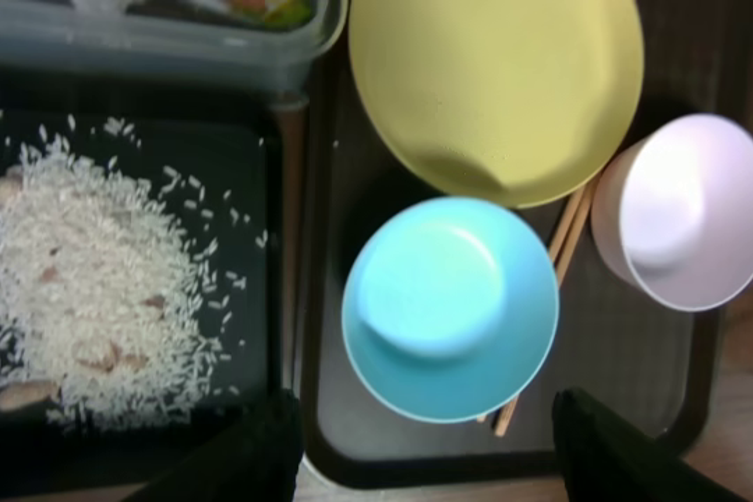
### Before grasping the light blue bowl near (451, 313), does the gripper need to go left? Answer yes or no.
No.

### Before grasping the black tray near (633, 350), does the gripper need to go left? Answer yes or no.
No.

### How far must I push the gripper forward so the fingertips line up with the black tray near (633, 350)? Round it. Use a full sentence.
For the fingertips to be even with the black tray near (633, 350), the arm must advance 19 centimeters.

### How far in front of the end effector tip, along its axis, is the light blue bowl? Round it. Use a full sentence.
Measured along the approach axis, the fingertips are short of the light blue bowl by 17 centimeters.

